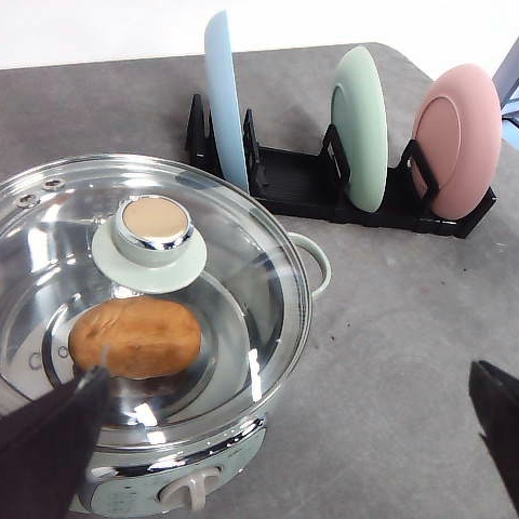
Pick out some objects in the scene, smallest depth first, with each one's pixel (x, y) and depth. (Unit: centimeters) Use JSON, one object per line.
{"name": "blue plate", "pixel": [224, 106], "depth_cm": 49.1}
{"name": "green plate", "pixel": [358, 114], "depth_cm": 52.5}
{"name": "pink plate", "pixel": [457, 127], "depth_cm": 59.5}
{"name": "black dish rack", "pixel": [284, 182], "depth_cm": 67.2}

